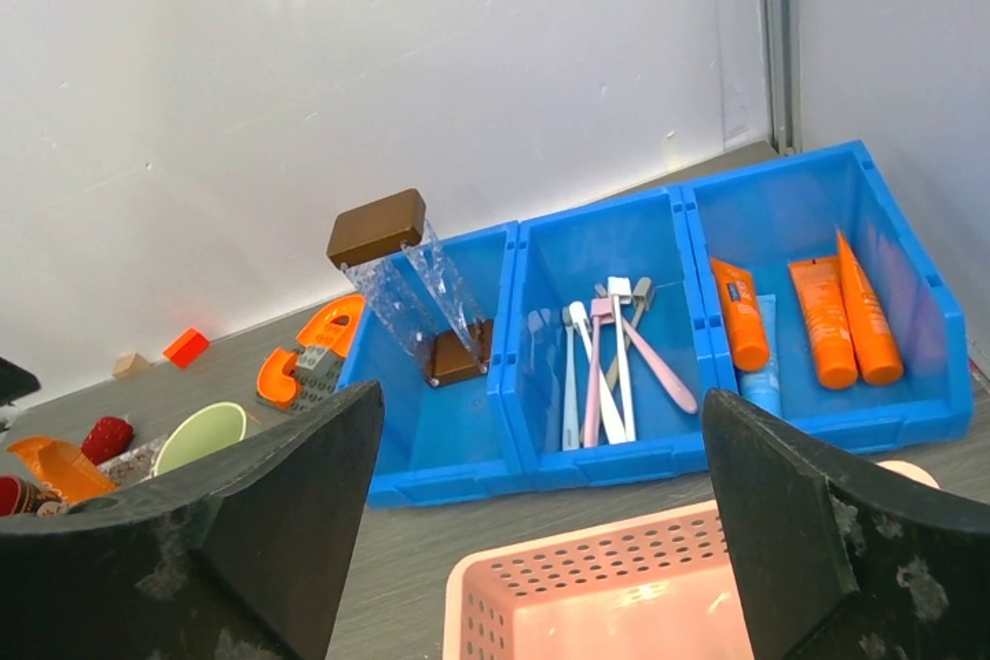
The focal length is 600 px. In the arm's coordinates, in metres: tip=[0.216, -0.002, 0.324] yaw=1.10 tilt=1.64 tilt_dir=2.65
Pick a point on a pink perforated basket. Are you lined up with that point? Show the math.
Pink perforated basket: pixel (616, 590)
Spot straight below the gripper: below the picture
Gap right in the picture ≈ -0.054 m
Gap up in the picture ≈ 0.069 m
Picture right, in the arm's axes = (cos(yaw), sin(yaw)) = (cos(1.10), sin(1.10)) = (0.454, 0.891)
Picture up, in the arm's axes = (-sin(yaw), cos(yaw)) = (-0.891, 0.454)
Move = gap right * picture right + gap up * picture up = -0.054 * (0.454, 0.891) + 0.069 * (-0.891, 0.454) = (-0.086, -0.017) m
Goal = tip + move = (0.216, -0.002) + (-0.086, -0.017) = (0.130, -0.019) m
Length of the move = sqrt((-0.086)^2 + (-0.017)^2) = 0.088 m
Lined up (within 0.02 m)? 0.088 >= 0.02, so no
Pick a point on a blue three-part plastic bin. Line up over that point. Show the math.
Blue three-part plastic bin: pixel (470, 447)
Spot straight below the gripper: below the picture
Gap right in the picture ≈ -0.181 m
Gap up in the picture ≈ 0.212 m
Picture right, in the arm's axes = (cos(yaw), sin(yaw)) = (cos(1.10), sin(1.10)) = (0.454, 0.891)
Picture up, in the arm's axes = (-sin(yaw), cos(yaw)) = (-0.891, 0.454)
Move = gap right * picture right + gap up * picture up = -0.181 * (0.454, 0.891) + 0.212 * (-0.891, 0.454) = (-0.271, -0.065) m
Goal = tip + move = (0.216, -0.002) + (-0.271, -0.065) = (-0.055, -0.067) m
Length of the move = sqrt((-0.271)^2 + (-0.065)^2) = 0.279 m
Lined up before moving (within 0.02 m)? 0.279 >= 0.02, so no
